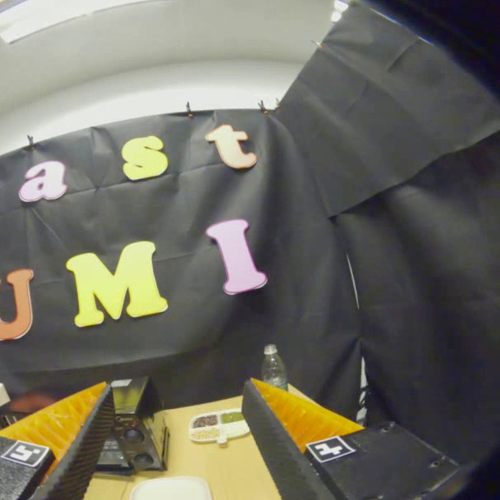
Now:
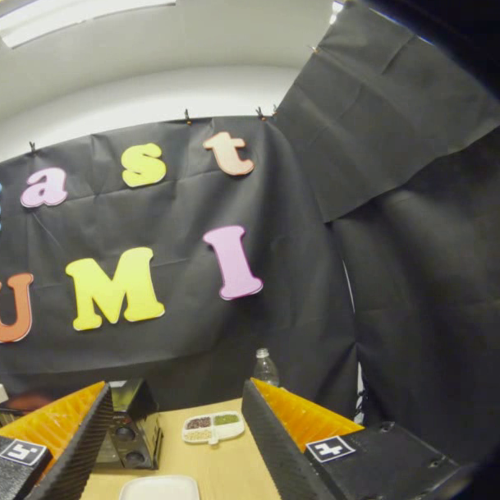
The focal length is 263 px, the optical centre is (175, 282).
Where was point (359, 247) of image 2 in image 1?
[363, 242]
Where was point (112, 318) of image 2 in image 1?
[115, 313]
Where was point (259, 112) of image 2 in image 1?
[261, 106]
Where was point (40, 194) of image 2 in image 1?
[39, 188]
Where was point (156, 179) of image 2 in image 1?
[157, 172]
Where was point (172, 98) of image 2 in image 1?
[173, 91]
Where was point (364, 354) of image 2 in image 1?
[368, 349]
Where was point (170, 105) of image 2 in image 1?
[171, 98]
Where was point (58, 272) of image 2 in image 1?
[59, 267]
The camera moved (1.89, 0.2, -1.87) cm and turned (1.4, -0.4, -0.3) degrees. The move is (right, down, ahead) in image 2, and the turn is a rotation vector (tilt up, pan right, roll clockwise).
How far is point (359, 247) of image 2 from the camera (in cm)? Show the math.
Same point in image 1: (363, 242)
Lens distortion: too large to triangulate
Depth: about 78.7 cm
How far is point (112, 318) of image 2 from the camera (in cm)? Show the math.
Same point in image 1: (115, 313)
Lens distortion: too large to triangulate
Depth: about 93.2 cm
